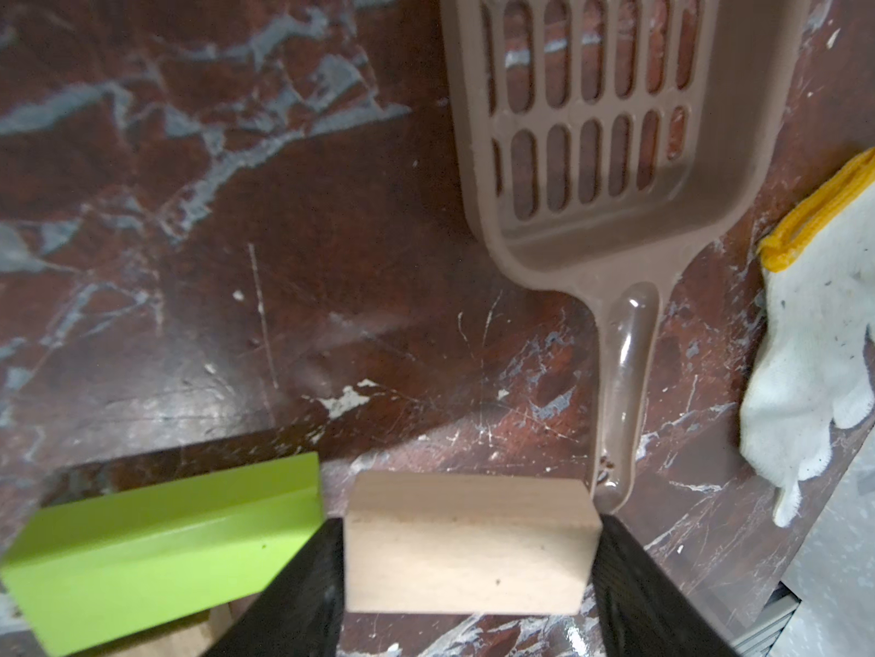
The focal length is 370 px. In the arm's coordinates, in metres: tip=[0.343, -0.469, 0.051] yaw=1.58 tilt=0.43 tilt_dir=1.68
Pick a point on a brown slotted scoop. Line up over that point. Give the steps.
Brown slotted scoop: at (602, 171)
Spot straight below the gripper: (470, 535)
Offset right in the image ≈ 0.057 m
Offset up in the image ≈ 0.079 m
Image right, in the arm's axes = (cos(yaw), sin(yaw)) = (cos(1.58), sin(1.58)) = (-0.009, 1.000)
Image up, in the arm's axes = (-sin(yaw), cos(yaw)) = (-1.000, -0.009)
Move = offset right * image right + offset up * image up = 0.057 * (-0.009, 1.000) + 0.079 * (-1.000, -0.009) = (-0.080, 0.056) m
Goal = tip + move = (0.343, -0.469) + (-0.080, 0.056) = (0.263, -0.413) m
Distance to move = sqrt((-0.080)^2 + 0.056^2) = 0.098 m
Lined up before moving (within 0.02 m)? 0.098 >= 0.02, so no
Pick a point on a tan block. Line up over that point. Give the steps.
Tan block: at (460, 513)
Spot straight below the gripper: (470, 535)
Offset right in the image ≈ -0.004 m
Offset up in the image ≈ 0.014 m
Image right, in the arm's axes = (cos(yaw), sin(yaw)) = (cos(1.58), sin(1.58)) = (-0.009, 1.000)
Image up, in the arm's axes = (-sin(yaw), cos(yaw)) = (-1.000, -0.009)
Move = offset right * image right + offset up * image up = -0.004 * (-0.009, 1.000) + 0.014 * (-1.000, -0.009) = (-0.014, -0.004) m
Goal = tip + move = (0.343, -0.469) + (-0.014, -0.004) = (0.329, -0.473) m
Distance to move = sqrt((-0.014)^2 + (-0.004)^2) = 0.015 m
Lined up before moving (within 0.02 m)? 0.015 < 0.02, so yes
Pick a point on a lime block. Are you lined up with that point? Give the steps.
Lime block: at (165, 546)
Spot straight below the gripper: (470, 535)
Offset right in the image ≈ -0.067 m
Offset up in the image ≈ 0.008 m, ignoring height (the point only appears below the landing spot because of the viewpoint)
Image right, in the arm's axes = (cos(yaw), sin(yaw)) = (cos(1.58), sin(1.58)) = (-0.009, 1.000)
Image up, in the arm's axes = (-sin(yaw), cos(yaw)) = (-1.000, -0.009)
Move = offset right * image right + offset up * image up = -0.067 * (-0.009, 1.000) + 0.008 * (-1.000, -0.009) = (-0.007, -0.067) m
Goal = tip + move = (0.343, -0.469) + (-0.007, -0.067) = (0.336, -0.536) m
Distance to move = sqrt((-0.007)^2 + (-0.067)^2) = 0.067 m
Lined up (within 0.02 m)? 0.067 >= 0.02, so no
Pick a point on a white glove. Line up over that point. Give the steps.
White glove: at (835, 318)
Spot straight below the gripper: (470, 535)
Offset right in the image ≈ 0.201 m
Offset up in the image ≈ 0.014 m
Image right, in the arm's axes = (cos(yaw), sin(yaw)) = (cos(1.58), sin(1.58)) = (-0.009, 1.000)
Image up, in the arm's axes = (-sin(yaw), cos(yaw)) = (-1.000, -0.009)
Move = offset right * image right + offset up * image up = 0.201 * (-0.009, 1.000) + 0.014 * (-1.000, -0.009) = (-0.016, 0.201) m
Goal = tip + move = (0.343, -0.469) + (-0.016, 0.201) = (0.327, -0.268) m
Distance to move = sqrt((-0.016)^2 + 0.201^2) = 0.202 m
Lined up before moving (within 0.02 m)? 0.202 >= 0.02, so no
